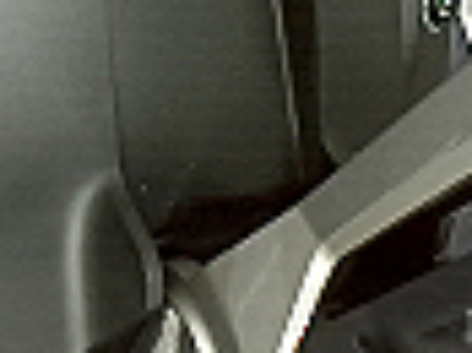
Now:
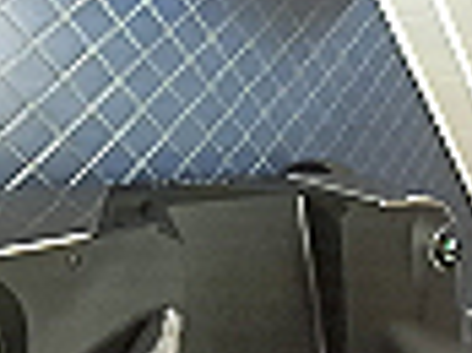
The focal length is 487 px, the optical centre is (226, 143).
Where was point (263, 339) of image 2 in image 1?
[218, 80]
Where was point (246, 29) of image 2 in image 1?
out of view
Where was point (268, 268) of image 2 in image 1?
[225, 3]
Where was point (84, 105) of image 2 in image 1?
out of view
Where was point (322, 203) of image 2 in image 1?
out of view
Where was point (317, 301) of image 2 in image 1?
[286, 52]
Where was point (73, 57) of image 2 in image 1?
out of view
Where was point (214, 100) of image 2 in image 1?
out of view
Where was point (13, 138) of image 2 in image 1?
out of view
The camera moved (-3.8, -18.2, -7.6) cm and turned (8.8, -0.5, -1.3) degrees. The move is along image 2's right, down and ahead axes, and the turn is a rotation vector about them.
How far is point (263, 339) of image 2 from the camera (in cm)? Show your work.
Match in image 1: (218, 80)
Lens distortion: small
Without the rotation = (218, 80) rotated by (-8.8, 0.5, 1.3) degrees = (223, 155)
Shift in y = 155 - 339 = -184 px
Pixels from centre = 155 - 143 = 12 px
Depth = (focal length * move down - pixels from centre * move ahead) / shift = (487 * (-18.2) - 12 * (-7.6)) / (-184) = (-8863.4 - (-91.2)) / (-184) = -8772.2 / (-184) = 47.7 cm
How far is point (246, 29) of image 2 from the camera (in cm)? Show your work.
Match in image 1: out of view, so can't triangulate
Estimated depth ~ 76.9 cm
